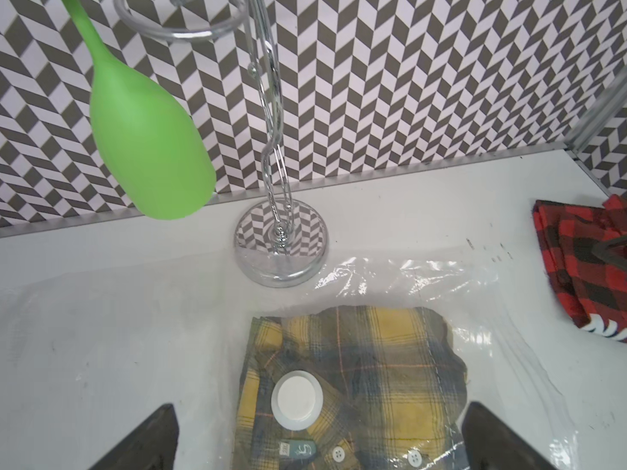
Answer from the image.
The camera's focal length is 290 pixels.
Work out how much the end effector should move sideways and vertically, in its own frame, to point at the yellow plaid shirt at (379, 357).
right: 8.9 cm / down: 15.5 cm
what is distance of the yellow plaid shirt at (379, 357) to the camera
about 30.6 cm
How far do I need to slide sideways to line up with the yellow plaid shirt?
right: 8.9 cm
